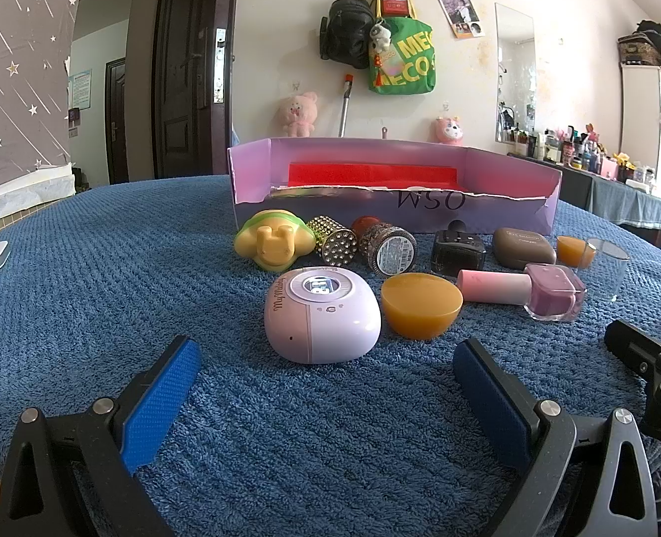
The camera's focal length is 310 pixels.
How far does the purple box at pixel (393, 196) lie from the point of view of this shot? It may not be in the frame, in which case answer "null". 211 millimeters.
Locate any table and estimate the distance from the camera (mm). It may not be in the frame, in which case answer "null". (80, 295), 130 millimeters
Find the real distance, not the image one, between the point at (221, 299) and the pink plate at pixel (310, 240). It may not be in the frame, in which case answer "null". null
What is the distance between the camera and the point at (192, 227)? 220 millimeters.
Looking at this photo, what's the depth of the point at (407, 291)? 128 millimeters.
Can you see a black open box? Nope.
